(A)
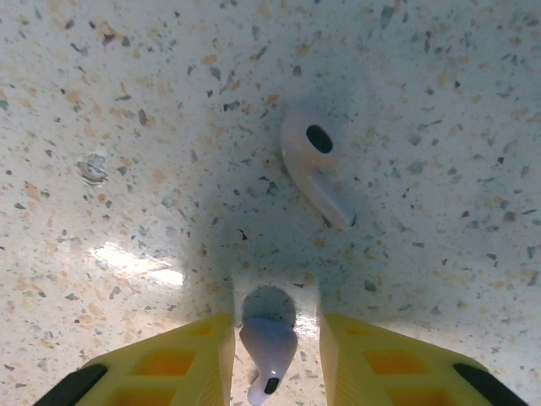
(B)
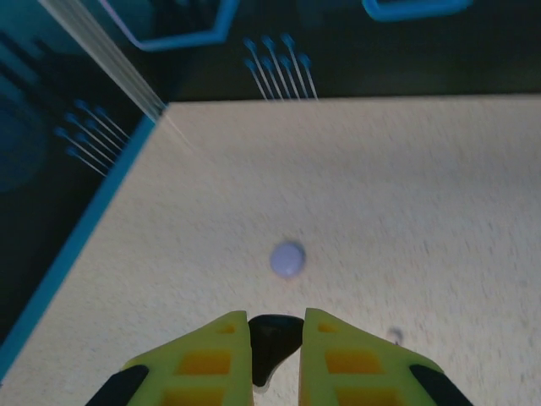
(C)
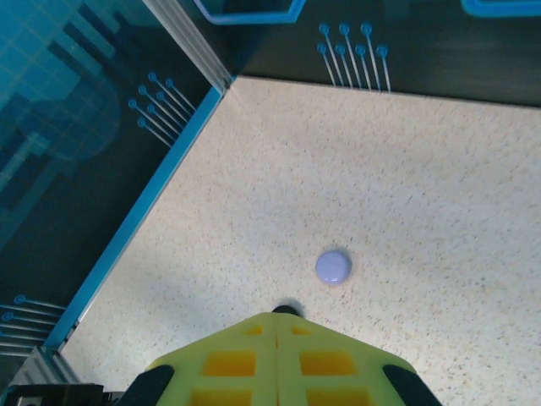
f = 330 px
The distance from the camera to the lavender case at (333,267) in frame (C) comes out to 18.2 in.
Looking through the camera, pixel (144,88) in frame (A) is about 3.1 in away.
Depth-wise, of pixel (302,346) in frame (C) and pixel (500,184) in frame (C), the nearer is pixel (302,346) in frame (C).
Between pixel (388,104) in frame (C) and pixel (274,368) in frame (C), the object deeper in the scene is pixel (388,104) in frame (C).
